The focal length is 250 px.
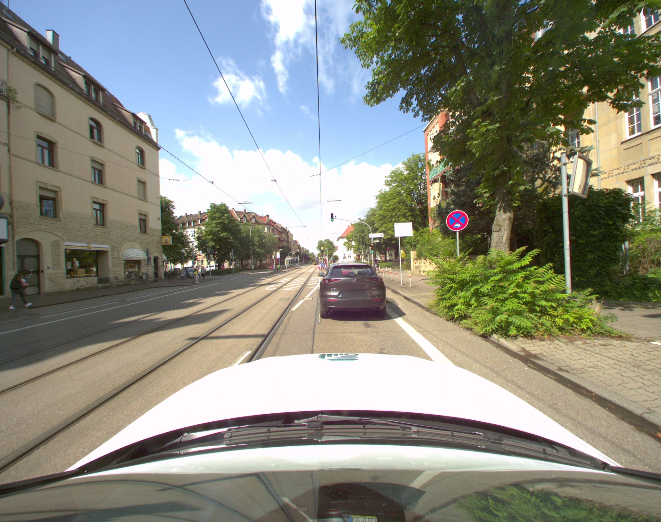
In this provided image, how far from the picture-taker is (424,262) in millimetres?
18700

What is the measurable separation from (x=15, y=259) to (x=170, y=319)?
16.1 m

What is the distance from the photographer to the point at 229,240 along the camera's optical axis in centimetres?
4496

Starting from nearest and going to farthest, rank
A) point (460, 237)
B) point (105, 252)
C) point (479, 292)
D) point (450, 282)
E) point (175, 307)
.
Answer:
point (479, 292) < point (450, 282) < point (175, 307) < point (460, 237) < point (105, 252)

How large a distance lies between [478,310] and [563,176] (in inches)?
121

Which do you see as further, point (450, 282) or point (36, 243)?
point (36, 243)

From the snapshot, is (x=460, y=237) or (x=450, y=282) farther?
(x=460, y=237)

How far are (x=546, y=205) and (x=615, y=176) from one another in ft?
25.0

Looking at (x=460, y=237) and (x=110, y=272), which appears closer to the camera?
(x=460, y=237)

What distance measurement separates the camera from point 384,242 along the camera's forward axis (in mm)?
44877

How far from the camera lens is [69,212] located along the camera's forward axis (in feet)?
59.7

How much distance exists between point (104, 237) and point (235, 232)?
2738cm

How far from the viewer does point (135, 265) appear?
2871 cm

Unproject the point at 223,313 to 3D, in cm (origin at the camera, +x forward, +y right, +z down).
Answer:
(778, -352, 168)

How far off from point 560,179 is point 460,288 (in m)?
2.94

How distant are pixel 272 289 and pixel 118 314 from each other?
6887 mm

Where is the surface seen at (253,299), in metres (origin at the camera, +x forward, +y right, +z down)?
(10.61, -3.50, 1.71)

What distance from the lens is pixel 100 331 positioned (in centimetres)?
629

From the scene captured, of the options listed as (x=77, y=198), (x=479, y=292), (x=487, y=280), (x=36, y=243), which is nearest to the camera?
(x=487, y=280)

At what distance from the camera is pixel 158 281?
1061 inches

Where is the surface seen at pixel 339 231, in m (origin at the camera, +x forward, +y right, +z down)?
(60.95, 0.95, -6.82)

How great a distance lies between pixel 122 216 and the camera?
23110 mm

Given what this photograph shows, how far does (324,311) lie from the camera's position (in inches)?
242
